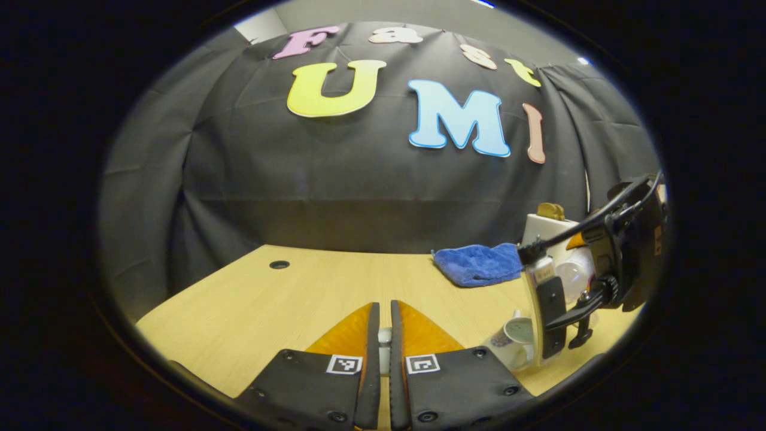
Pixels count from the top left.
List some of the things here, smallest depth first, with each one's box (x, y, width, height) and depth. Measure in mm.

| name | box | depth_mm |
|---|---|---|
| blue towel | [432, 243, 91, 44] | 446 |
| yellow letter U | [287, 60, 100, 57] | 456 |
| blue letter M | [408, 80, 102, 77] | 513 |

